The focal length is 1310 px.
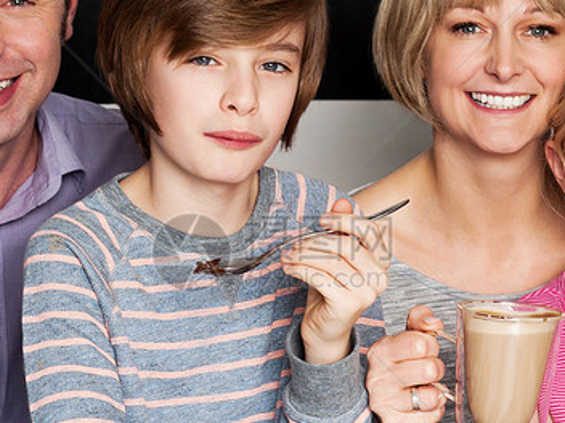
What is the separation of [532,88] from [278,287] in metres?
0.50

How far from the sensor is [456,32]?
2.01 meters

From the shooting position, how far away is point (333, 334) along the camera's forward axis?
5.14ft

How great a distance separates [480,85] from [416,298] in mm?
344

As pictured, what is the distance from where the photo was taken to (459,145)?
206 cm

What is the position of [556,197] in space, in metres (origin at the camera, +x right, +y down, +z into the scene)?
(0.43, -0.02, 2.07)

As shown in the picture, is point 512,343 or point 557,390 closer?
point 512,343

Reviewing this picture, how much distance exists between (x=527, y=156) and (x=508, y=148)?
9 cm

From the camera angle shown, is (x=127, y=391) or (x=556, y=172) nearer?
(x=127, y=391)

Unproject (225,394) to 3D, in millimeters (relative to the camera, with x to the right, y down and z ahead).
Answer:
(-75, 241, 1708)

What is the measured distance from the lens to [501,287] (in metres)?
2.04

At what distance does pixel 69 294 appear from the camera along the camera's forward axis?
159 cm

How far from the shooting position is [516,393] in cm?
144

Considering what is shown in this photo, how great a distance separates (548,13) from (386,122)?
2.00 feet

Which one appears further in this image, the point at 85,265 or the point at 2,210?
the point at 2,210

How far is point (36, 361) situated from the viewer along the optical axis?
5.03ft

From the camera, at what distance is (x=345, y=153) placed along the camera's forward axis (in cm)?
252

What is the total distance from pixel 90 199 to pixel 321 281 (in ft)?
1.22

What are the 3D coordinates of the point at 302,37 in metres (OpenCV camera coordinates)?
(0.03, -0.23, 1.71)

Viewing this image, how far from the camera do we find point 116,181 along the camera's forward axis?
5.79ft

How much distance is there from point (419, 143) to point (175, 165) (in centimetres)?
92
